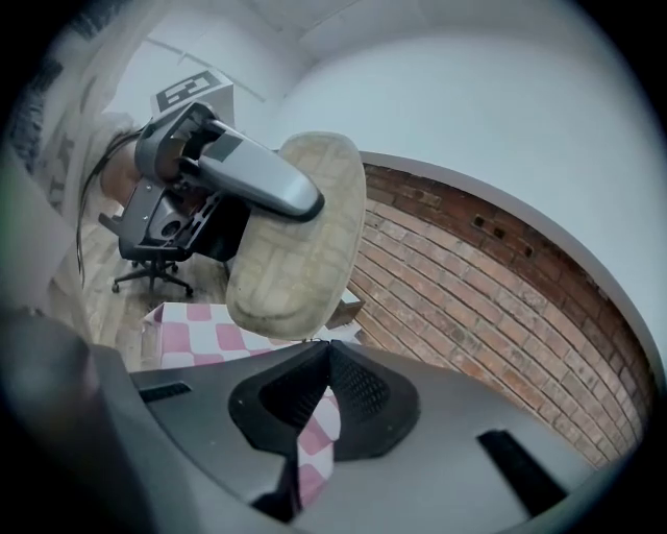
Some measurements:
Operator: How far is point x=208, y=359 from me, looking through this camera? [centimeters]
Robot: 25.7
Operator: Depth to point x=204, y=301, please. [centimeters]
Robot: 121.0
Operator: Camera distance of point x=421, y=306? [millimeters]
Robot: 488
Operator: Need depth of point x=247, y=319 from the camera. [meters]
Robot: 0.113
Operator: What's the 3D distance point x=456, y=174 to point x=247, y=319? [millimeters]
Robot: 592
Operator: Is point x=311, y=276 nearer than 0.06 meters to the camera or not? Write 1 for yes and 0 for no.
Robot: 0
